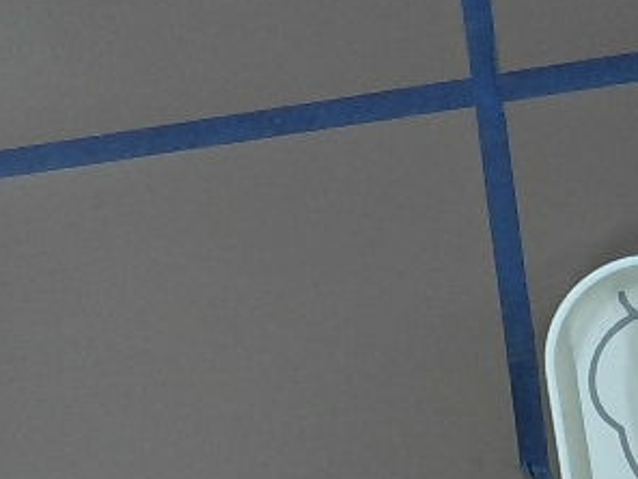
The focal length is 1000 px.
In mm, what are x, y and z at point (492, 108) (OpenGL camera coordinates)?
(59, 44, -345)

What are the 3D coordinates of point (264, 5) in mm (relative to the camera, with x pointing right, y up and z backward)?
(-19, 80, -355)

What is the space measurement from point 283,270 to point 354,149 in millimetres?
49

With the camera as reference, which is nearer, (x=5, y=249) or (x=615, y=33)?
(x=615, y=33)

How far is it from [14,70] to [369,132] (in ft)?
0.422

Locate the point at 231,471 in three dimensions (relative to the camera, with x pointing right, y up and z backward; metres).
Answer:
(-0.031, -0.082, -0.352)

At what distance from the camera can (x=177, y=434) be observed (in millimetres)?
355

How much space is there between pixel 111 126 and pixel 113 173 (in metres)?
0.017

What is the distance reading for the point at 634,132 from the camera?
0.340 m

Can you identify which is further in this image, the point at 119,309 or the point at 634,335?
the point at 119,309

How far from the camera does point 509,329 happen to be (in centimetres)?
34.3

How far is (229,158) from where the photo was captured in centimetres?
35.5

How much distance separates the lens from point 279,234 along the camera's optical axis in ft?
1.157

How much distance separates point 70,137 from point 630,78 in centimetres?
19.5

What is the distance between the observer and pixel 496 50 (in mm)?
346

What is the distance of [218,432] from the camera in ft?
1.158

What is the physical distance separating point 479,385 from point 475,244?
0.159ft

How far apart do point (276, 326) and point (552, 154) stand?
0.112m

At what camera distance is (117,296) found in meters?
0.359

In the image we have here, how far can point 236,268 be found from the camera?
1.161ft

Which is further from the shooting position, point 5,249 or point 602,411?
point 5,249
